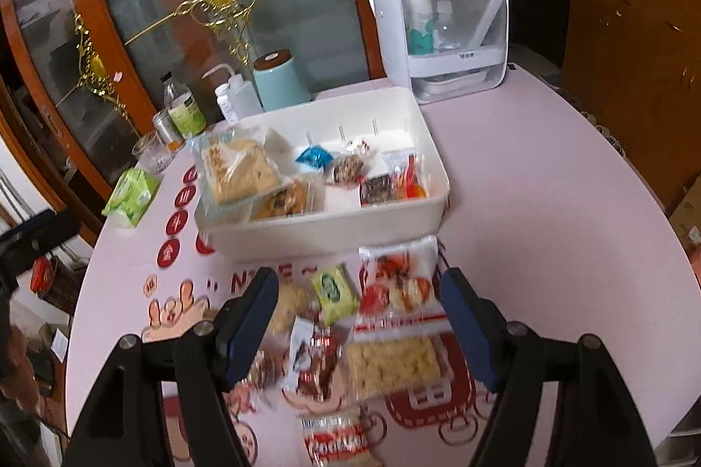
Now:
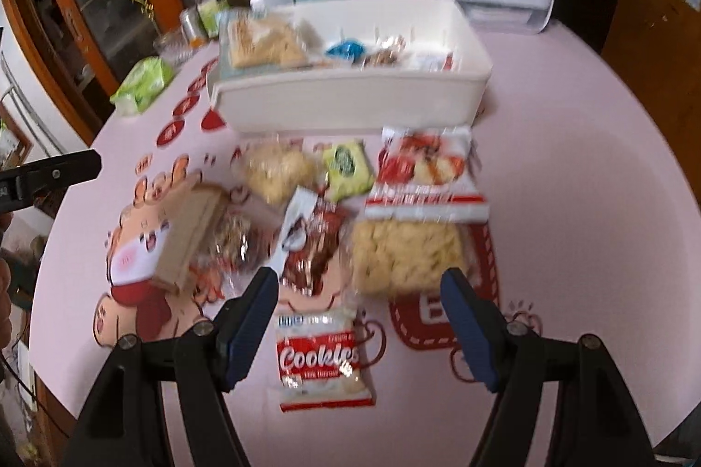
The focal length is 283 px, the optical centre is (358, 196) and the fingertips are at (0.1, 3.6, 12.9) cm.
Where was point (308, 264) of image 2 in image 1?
[316, 378]
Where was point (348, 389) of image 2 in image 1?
[363, 463]
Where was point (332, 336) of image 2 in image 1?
[344, 430]
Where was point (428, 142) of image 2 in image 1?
[398, 265]
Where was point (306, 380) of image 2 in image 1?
[331, 462]
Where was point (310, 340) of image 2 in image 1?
[329, 434]
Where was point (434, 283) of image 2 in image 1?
[415, 384]
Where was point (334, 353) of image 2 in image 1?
[348, 440]
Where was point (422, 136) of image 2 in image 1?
[393, 257]
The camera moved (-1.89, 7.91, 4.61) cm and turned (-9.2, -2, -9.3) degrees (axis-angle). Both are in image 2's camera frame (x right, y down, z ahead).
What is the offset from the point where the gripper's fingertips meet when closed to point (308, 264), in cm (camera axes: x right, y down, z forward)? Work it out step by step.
Match in image 1: (316, 378)
Lens distortion: too large to triangulate
Estimated depth ≈ 21.1 cm
Right of the camera = (x - centre x) × depth / focal length = (308 - 358) × 21.1 / 283 = -3.7 cm
Down from the camera = (y - centre y) × depth / focal length = (264 - 196) × 21.1 / 283 = 5.1 cm
Offset = (right, down, depth) - fingertips = (-3.7, 5.1, 21.1) - (0.1, 3.6, 12.9) = (-3.8, 1.5, 8.2) cm
Between the fingers? no
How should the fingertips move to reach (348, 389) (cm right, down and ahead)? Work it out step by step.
Match in image 1: (363, 463)
Lens distortion: too large to triangulate
Estimated depth ≈ 16.4 cm
Right of the camera ≈ -0.7 cm
Down from the camera ≈ 13.4 cm
Offset = (right, down, depth) - fingertips = (-0.7, 13.4, 16.4) - (0.1, 3.6, 12.9) = (-0.8, 9.8, 3.5) cm
Between the fingers? no
